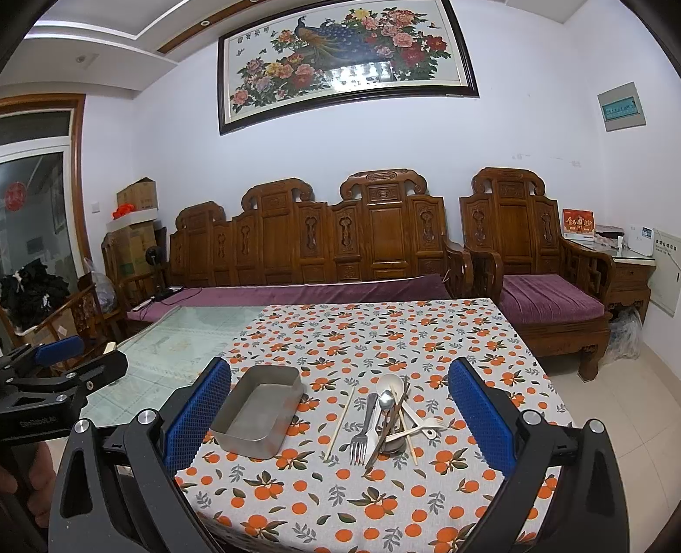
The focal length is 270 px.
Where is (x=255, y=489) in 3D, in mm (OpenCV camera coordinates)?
(-129, 319, 294)

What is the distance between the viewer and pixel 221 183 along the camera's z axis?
5.876 feet

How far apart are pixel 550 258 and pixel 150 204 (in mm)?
3105

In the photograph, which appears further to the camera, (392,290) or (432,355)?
(392,290)

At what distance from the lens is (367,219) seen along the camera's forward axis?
157.8 centimetres

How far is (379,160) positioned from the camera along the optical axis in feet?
5.007

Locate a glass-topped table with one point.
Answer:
(189,332)

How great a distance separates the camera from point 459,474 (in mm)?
284

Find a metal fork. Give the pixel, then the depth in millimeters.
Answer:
(360,441), 367 millimeters

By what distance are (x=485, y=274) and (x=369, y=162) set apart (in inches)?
37.88

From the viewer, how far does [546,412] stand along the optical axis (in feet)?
1.106

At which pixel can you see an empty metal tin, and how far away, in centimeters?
[258, 411], 47.1 centimeters

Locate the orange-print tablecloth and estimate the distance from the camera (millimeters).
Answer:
(341,493), 287 millimeters

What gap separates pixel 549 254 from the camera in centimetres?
128.3

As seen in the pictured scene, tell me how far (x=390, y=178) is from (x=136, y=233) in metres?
1.974

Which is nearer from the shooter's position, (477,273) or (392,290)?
(477,273)

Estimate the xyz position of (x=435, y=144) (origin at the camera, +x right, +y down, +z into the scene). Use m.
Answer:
(0.575, -0.809, 1.422)

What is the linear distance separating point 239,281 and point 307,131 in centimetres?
113.2

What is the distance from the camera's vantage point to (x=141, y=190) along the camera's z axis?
1770 millimetres

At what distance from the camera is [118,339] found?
150.3cm
